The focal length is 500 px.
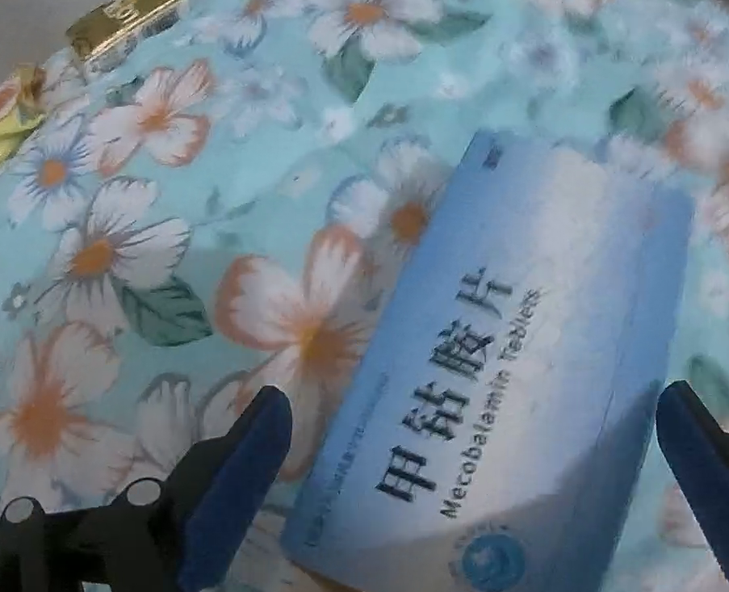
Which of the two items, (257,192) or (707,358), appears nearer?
(707,358)

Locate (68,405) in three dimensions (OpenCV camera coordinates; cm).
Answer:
(-11.0, 4.0, 15.4)

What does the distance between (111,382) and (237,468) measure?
0.306ft

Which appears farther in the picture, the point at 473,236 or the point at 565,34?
the point at 565,34

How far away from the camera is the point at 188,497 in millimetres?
75

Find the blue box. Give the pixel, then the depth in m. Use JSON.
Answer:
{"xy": [496, 391], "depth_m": 0.111}

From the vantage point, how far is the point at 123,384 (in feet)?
0.511

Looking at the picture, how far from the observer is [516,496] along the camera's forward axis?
10.1 centimetres

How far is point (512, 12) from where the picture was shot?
21.4 centimetres

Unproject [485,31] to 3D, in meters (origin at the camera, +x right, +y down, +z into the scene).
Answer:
(0.053, -0.126, 0.208)

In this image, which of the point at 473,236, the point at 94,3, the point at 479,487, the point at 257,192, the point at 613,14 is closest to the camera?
the point at 479,487

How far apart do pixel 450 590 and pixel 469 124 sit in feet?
0.534

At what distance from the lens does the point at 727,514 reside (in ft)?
0.209

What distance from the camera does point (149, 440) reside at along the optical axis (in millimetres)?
147

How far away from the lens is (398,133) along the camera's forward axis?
188 mm

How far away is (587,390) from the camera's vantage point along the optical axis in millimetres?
108

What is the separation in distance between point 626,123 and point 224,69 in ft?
0.621

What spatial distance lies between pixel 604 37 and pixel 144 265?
23.4 cm
